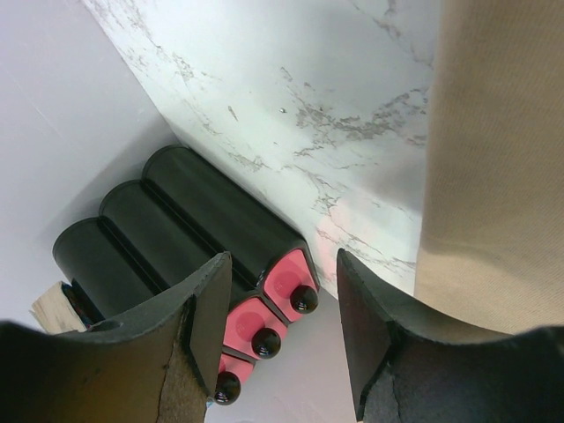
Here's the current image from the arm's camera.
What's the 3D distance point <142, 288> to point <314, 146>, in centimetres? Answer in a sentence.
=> The Euclidean distance from point <142, 288> to point <314, 146> measures 22.5 cm.
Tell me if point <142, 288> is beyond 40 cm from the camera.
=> no
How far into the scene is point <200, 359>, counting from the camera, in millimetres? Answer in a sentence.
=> Point <200, 359> sits 95 mm from the camera.
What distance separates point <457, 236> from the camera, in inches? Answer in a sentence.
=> In this image, the depth of point <457, 236> is roughly 5.1 in.
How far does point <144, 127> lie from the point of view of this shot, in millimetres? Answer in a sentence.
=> Point <144, 127> appears at a camera distance of 368 mm.
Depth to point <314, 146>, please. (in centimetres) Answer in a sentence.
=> Looking through the camera, point <314, 146> is about 16.8 cm away.
